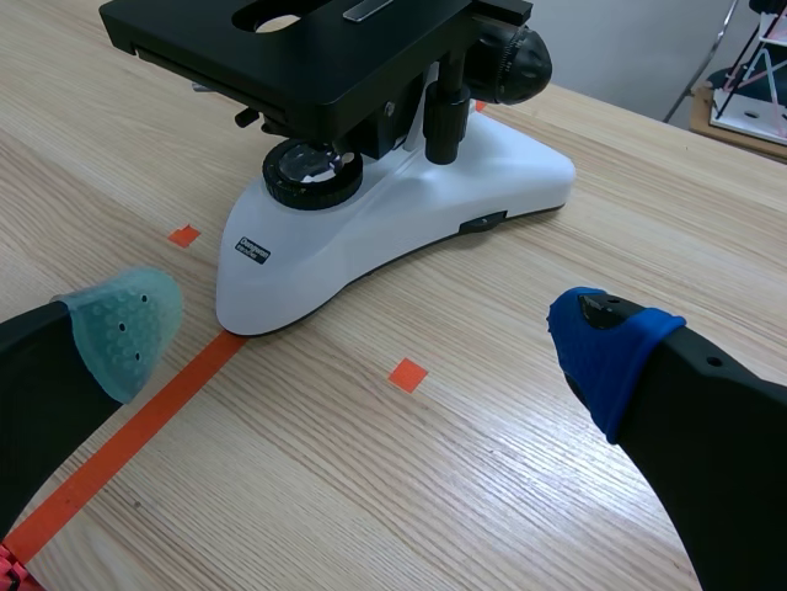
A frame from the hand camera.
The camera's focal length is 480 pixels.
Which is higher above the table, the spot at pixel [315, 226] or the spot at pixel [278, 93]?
The spot at pixel [278, 93].
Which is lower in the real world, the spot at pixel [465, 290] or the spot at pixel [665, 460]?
The spot at pixel [465, 290].
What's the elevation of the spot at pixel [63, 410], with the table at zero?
19.8 cm.
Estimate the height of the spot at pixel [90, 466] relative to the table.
0.0 cm.
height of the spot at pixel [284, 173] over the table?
8.5 cm.
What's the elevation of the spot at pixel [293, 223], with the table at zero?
6.8 cm.
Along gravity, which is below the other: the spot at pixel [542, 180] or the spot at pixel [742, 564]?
The spot at pixel [542, 180].
